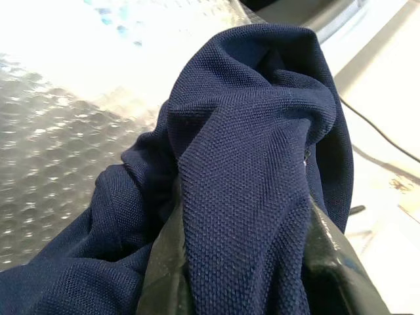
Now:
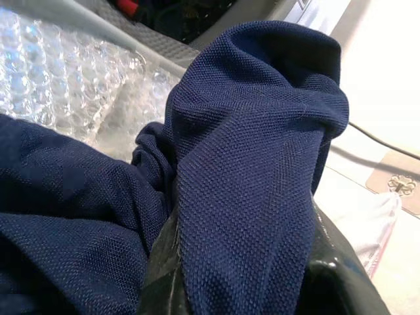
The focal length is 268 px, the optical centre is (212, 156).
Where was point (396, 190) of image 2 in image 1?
[396, 190]
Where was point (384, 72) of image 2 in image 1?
[409, 81]
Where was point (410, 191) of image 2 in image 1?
[408, 193]
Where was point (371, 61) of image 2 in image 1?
[399, 68]
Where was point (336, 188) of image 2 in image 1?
hidden
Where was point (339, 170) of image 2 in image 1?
hidden
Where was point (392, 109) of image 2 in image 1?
[408, 116]
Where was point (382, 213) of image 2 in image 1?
[380, 208]
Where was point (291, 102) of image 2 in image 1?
on the gripper
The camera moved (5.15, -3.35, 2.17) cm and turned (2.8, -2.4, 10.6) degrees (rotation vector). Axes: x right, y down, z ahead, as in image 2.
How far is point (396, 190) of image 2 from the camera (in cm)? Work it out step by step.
Same point in image 1: (396, 190)
Lens distortion: small
Without the rotation = (396, 190) rotated by (-2.8, 2.4, -10.6) degrees = (418, 168)
Parallax in x = 418 − 396 = 22 px
Pixels from centre = 418 − 212 = 206 px
Depth = (focal length × move right − pixels from centre × move ahead) / parallax = (268 × 5.15 − 206 × 2.17) / 22 = (1380.2 − 447.02) / 22 = 933.18 / 22 = 42.4 cm
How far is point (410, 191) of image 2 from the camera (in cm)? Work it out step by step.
Same point in image 1: (408, 193)
Lens distortion: small
Without the rotation = (408, 193) rotated by (-2.8, 2.4, -10.6) degrees = (432, 169)
Parallax in x = 432 − 410 = 22 px
Pixels from centre = 432 − 212 = 220 px
Depth = (focal length × move right − pixels from centre × move ahead) / parallax = (268 × 5.15 − 220 × 2.17) / 22 = (1380.2 − 477.4) / 22 = 902.8 / 22 = 41.0 cm
